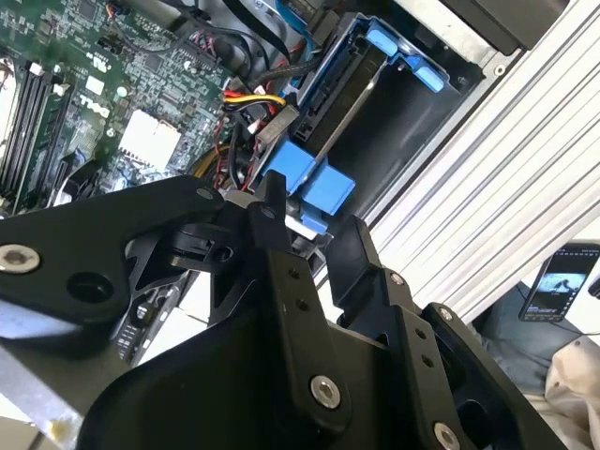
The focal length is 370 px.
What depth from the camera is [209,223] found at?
0.10m

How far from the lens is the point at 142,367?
6.2 cm

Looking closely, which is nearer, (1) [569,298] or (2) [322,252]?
(2) [322,252]

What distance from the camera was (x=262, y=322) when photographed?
81 millimetres

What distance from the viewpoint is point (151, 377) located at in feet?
0.20

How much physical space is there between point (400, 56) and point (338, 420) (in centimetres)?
19.6

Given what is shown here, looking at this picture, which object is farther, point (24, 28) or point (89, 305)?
point (24, 28)

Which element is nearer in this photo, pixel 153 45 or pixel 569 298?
pixel 153 45

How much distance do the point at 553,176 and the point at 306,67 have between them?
32.1cm

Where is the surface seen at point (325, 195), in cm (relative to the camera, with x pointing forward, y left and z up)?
(22.6, -1.6, 1.8)

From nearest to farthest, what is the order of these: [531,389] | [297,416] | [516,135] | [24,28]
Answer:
[297,416] < [24,28] < [516,135] < [531,389]

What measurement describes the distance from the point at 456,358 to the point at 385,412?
0.123 ft

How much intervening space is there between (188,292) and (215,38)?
200mm

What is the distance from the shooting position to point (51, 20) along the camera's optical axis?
29.8 cm

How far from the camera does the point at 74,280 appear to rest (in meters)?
0.07

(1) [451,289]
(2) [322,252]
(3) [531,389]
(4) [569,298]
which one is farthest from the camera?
(3) [531,389]

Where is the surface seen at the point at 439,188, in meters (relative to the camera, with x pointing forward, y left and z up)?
(0.397, -0.150, 0.038)

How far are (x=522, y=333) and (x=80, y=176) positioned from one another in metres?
0.86

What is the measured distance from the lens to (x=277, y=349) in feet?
0.23

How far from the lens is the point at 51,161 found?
14.02 inches

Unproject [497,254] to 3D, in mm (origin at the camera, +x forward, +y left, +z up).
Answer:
(439, -236, -36)

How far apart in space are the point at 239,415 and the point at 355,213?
18.8cm

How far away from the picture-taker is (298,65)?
0.21 m
